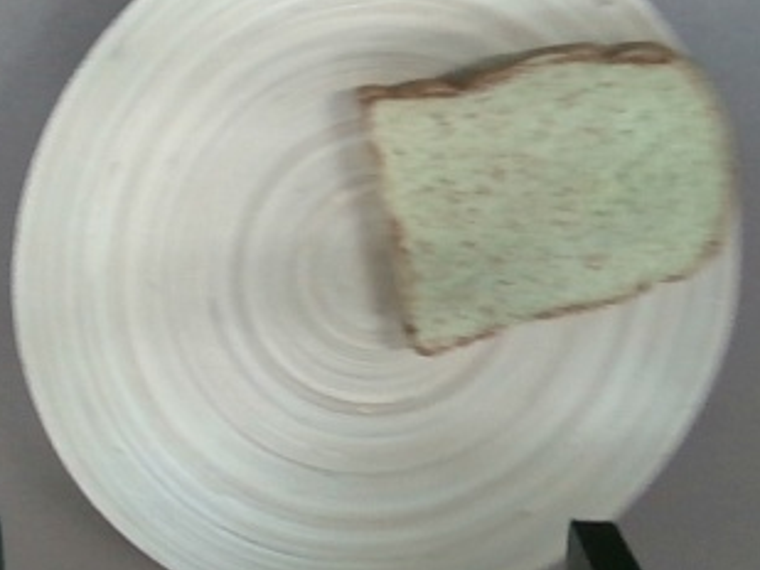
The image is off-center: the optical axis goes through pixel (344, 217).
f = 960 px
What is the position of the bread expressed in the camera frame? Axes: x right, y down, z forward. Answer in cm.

(8.9, -1.5, 39.5)

